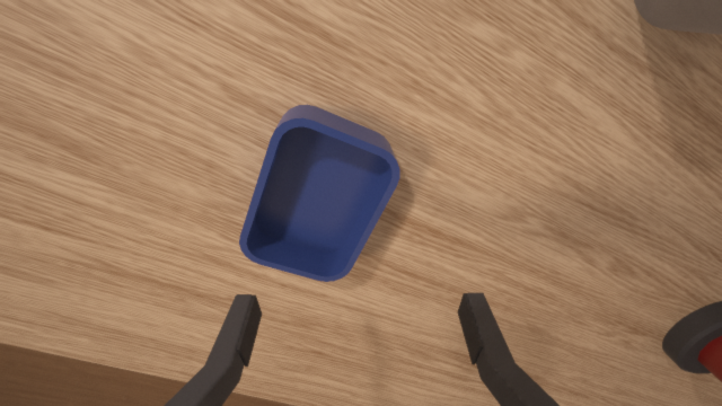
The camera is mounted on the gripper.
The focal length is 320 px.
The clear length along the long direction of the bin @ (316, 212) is 0.094 meters.
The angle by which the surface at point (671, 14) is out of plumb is 3°.
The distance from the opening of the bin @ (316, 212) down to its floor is 0.026 meters.
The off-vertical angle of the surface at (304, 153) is 90°.
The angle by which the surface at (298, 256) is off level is 90°.
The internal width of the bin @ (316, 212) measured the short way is 0.066 meters.
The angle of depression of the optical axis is 60°.
